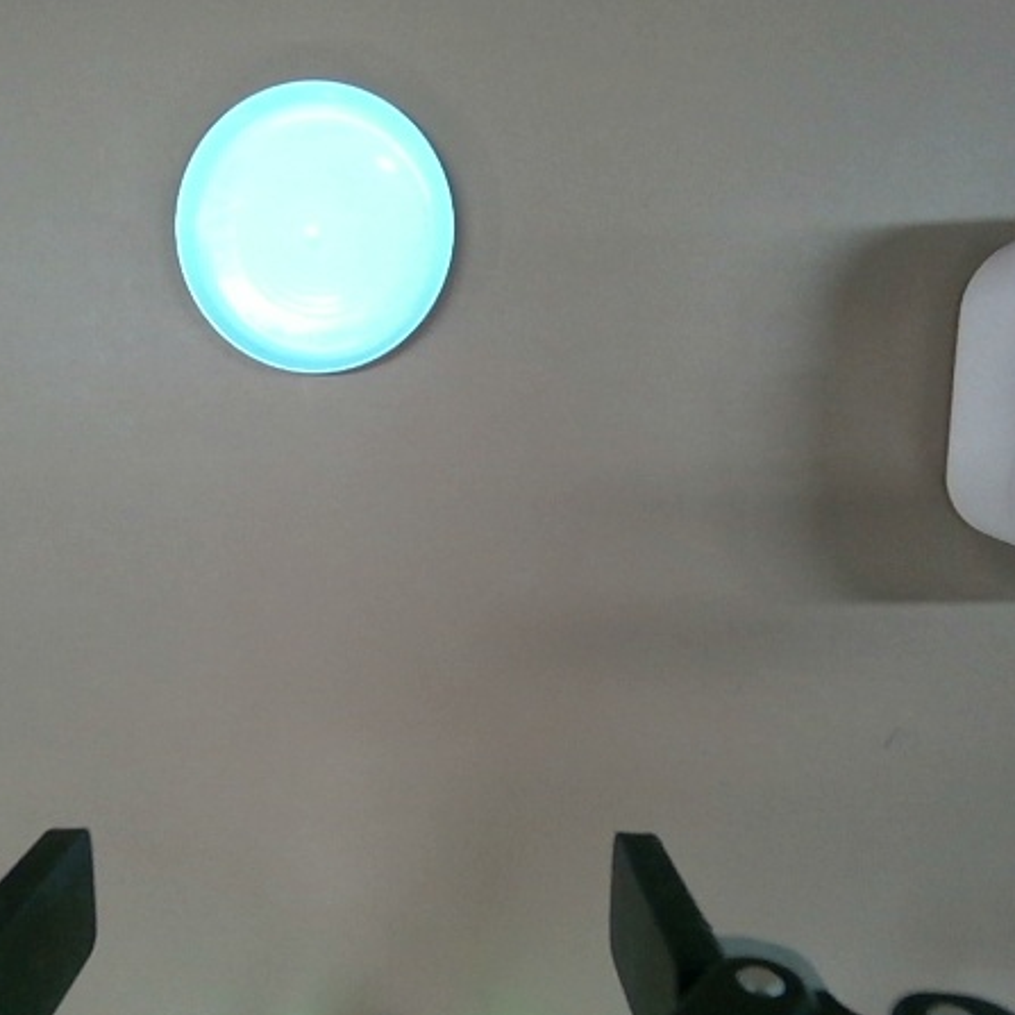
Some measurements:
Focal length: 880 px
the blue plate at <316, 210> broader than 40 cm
No.
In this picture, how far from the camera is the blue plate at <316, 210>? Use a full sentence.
In camera coordinates, the blue plate at <316, 210> has a depth of 23.2 in.
